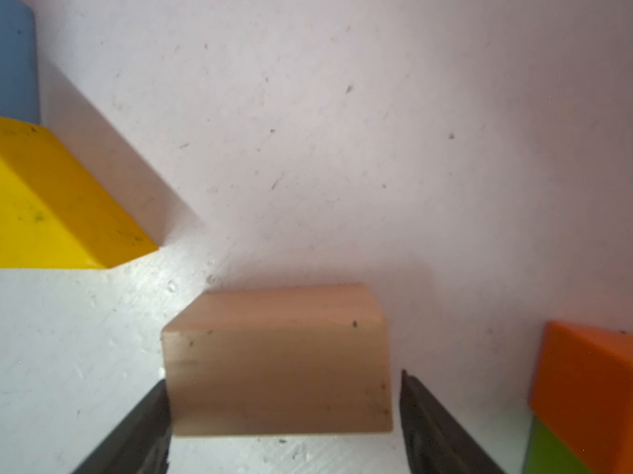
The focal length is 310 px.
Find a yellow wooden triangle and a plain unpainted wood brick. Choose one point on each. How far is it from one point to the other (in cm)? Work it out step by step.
Yellow wooden triangle: pixel (47, 219), depth: about 8.7 cm
Plain unpainted wood brick: pixel (275, 358), depth: about 8.0 cm
Gap across the image: about 7.2 cm
Depth gap = 8.7 - 8.0 = 0.7 cm
Distance = sqrt(gap across the image^2 + depth gap^2) = sqrt(7.2^2 + 0.7^2) = 7.2 cm
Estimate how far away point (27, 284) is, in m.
0.116
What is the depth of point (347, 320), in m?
0.079
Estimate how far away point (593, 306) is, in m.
0.106
